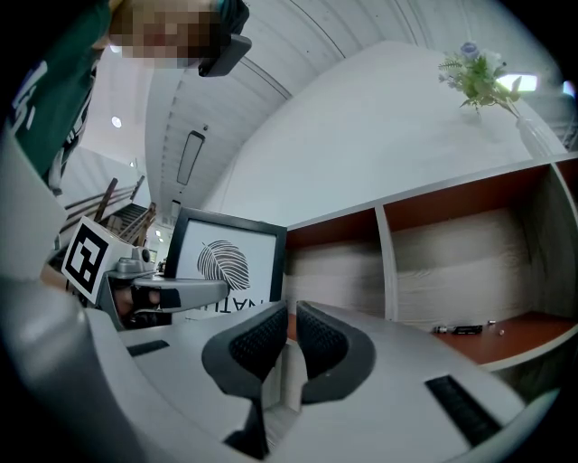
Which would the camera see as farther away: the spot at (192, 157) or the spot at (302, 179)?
I think the spot at (192, 157).
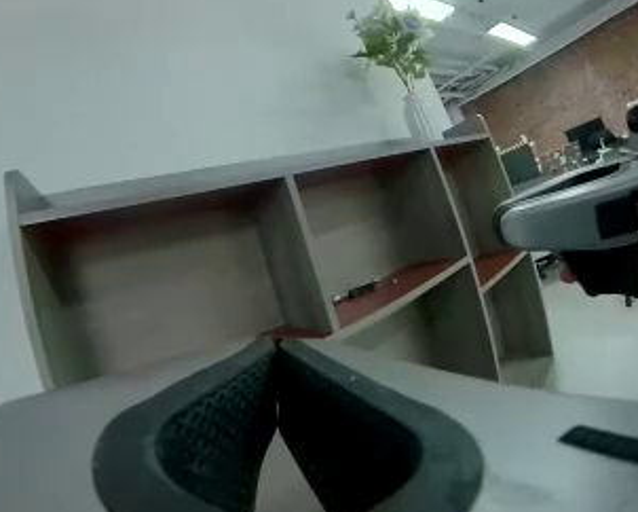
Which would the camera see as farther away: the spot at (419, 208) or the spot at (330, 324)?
I think the spot at (419, 208).
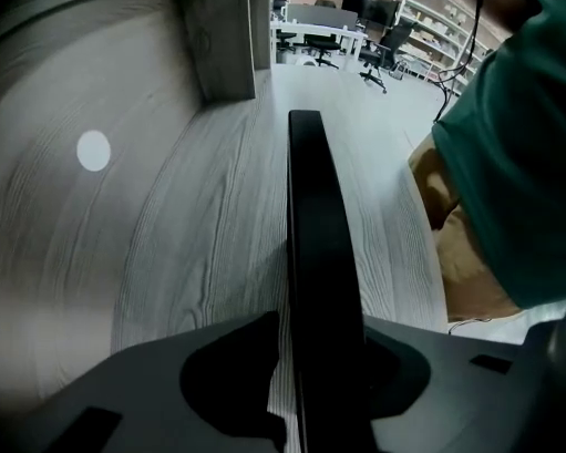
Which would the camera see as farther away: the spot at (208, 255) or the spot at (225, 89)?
I think the spot at (225, 89).
